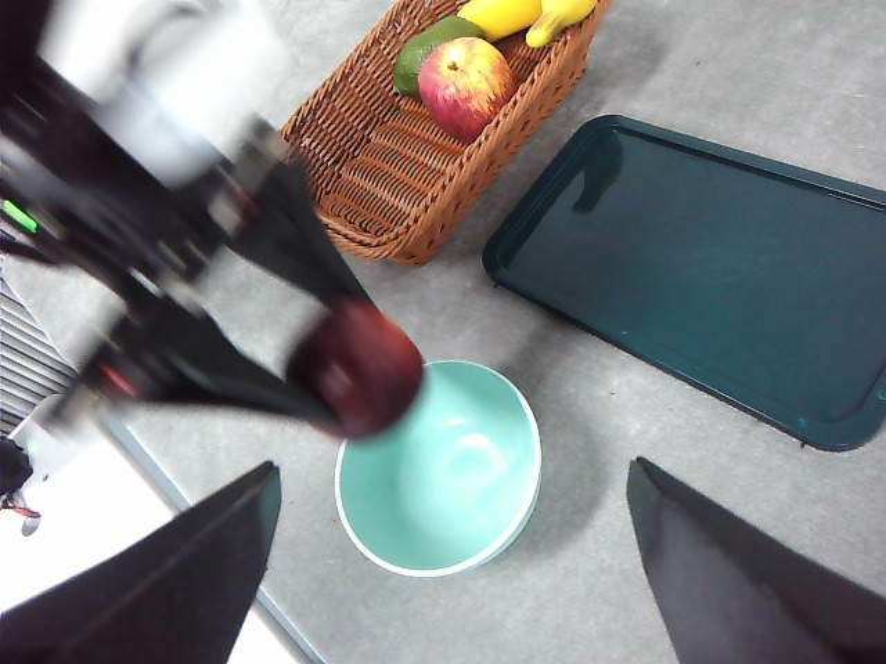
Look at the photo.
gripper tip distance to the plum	0.114 m.
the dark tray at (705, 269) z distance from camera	0.396 m.
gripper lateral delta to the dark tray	0.159 m to the right.
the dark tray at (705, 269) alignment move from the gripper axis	0.159 m to the right, 0.035 m down.
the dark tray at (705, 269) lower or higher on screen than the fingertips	Higher.
